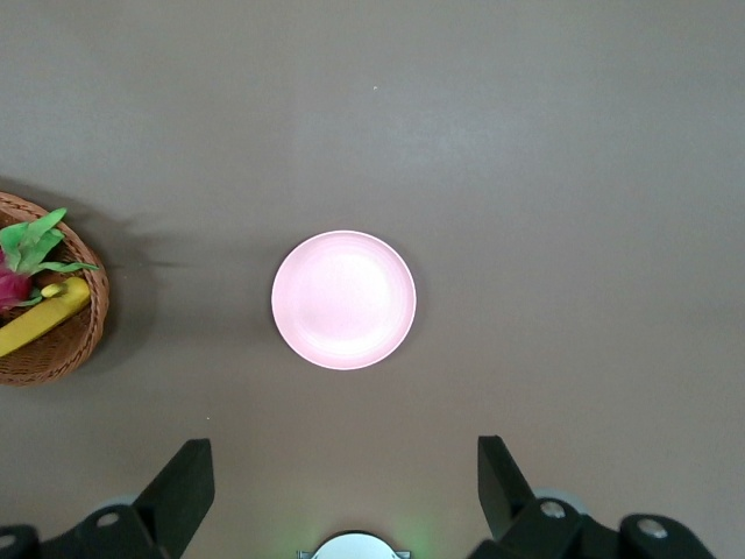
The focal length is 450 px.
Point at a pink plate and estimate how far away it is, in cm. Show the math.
Position in the image: (342, 294)
Edges: (272, 300), (414, 300)
Span in pixels = 414 − 272 = 142 px
Real span ≈ 19.4 cm
Depth = focal length × real span / span in pixels = 450 × 19.4 / 142 = 61.5 cm
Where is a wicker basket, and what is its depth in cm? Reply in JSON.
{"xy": [63, 348], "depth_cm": 59.9}
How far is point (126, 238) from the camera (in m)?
0.608
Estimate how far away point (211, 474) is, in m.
0.148
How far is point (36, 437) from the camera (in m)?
0.664
